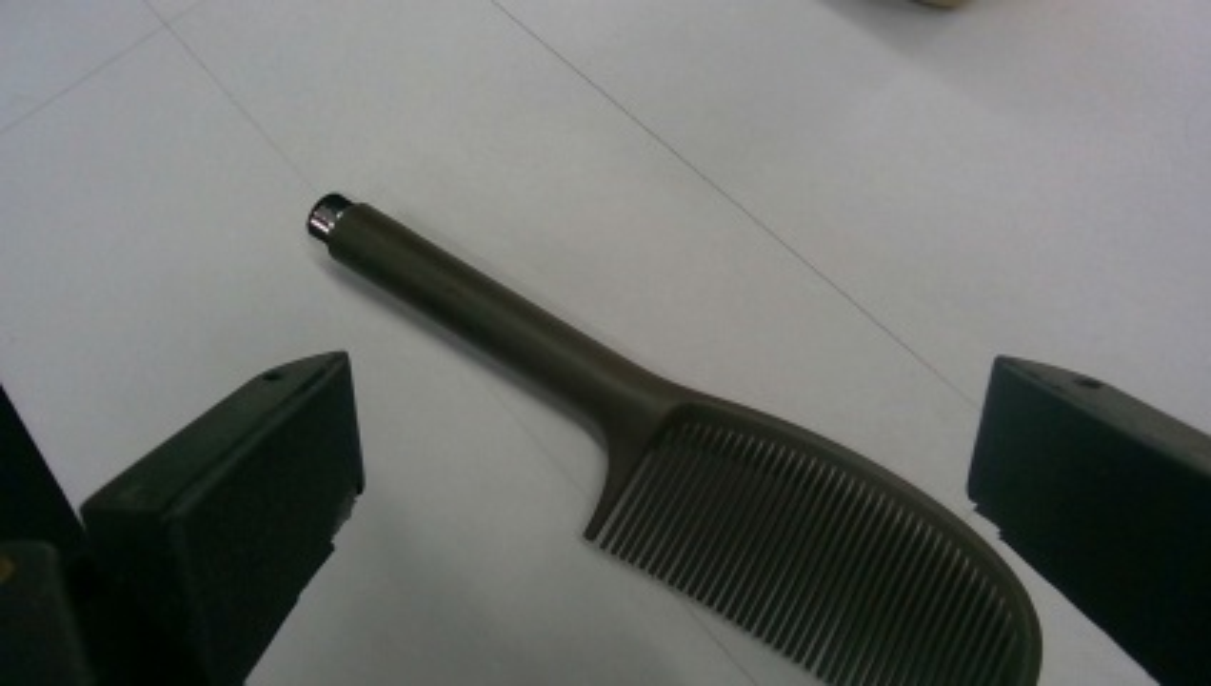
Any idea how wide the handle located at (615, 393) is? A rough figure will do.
2 cm
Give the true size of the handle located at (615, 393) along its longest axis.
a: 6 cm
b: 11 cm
b
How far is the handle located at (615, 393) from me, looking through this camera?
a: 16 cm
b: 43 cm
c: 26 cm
a
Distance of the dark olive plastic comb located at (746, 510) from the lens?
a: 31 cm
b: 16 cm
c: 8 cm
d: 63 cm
b
